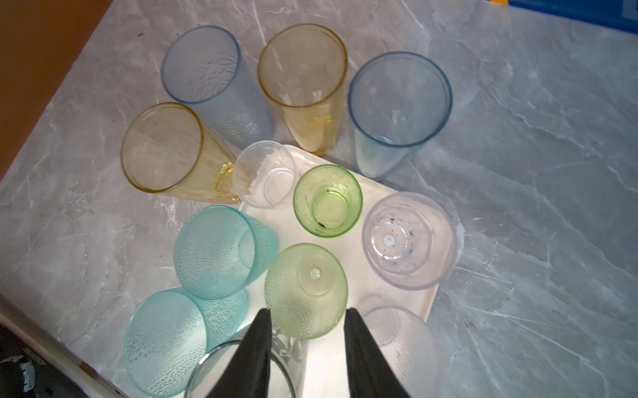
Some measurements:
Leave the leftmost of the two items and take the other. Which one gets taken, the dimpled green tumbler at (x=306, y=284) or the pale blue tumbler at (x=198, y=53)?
the dimpled green tumbler
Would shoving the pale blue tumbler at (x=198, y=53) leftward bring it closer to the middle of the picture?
no
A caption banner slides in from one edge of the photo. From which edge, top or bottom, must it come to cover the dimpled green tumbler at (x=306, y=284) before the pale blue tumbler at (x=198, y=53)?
bottom
